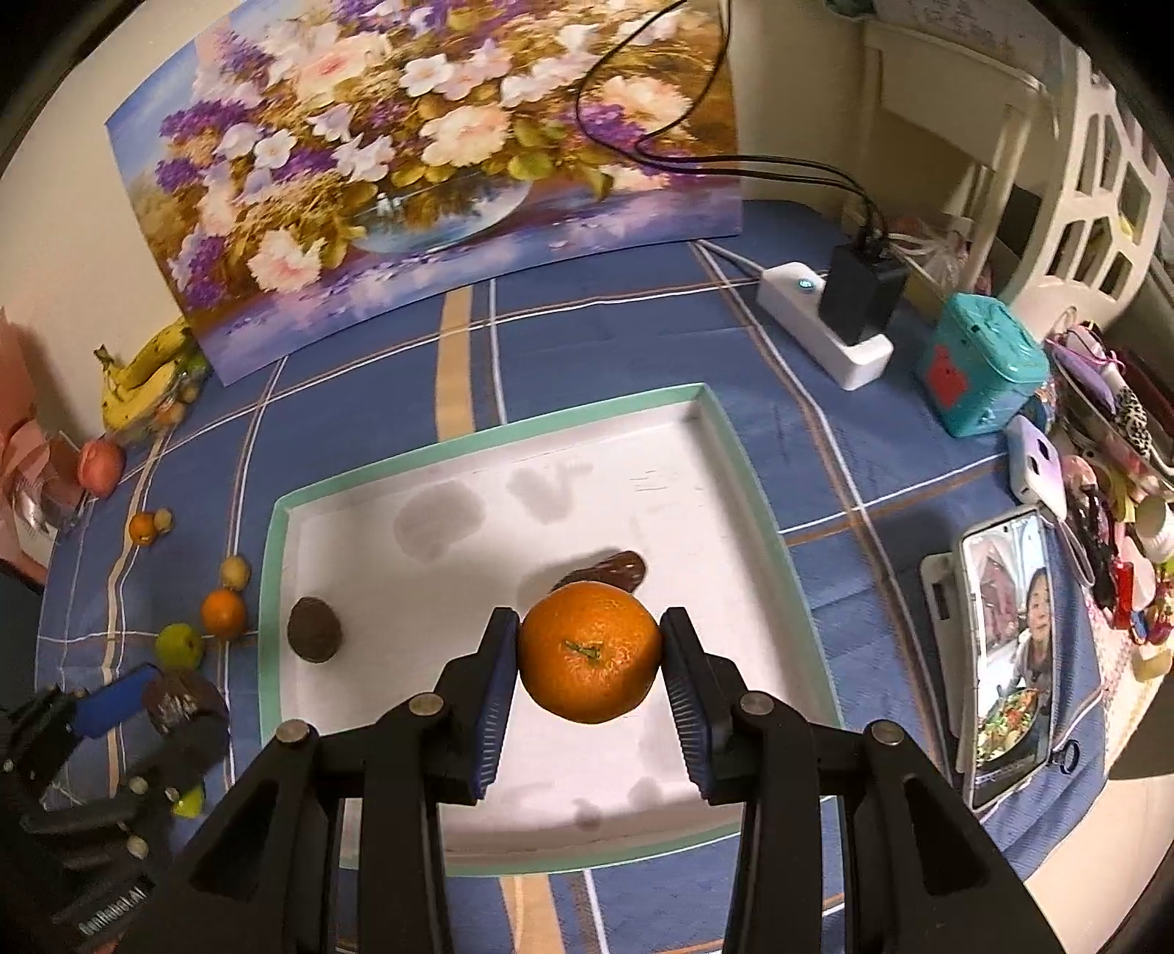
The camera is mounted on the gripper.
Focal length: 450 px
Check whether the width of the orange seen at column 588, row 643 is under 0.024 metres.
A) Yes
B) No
B
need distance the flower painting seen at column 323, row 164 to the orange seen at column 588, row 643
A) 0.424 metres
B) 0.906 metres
A
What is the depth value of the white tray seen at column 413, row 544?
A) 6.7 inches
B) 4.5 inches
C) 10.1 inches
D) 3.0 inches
C
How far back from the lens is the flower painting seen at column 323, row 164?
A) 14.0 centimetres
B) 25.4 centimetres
B
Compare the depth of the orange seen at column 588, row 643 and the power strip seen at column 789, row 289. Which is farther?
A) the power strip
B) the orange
A
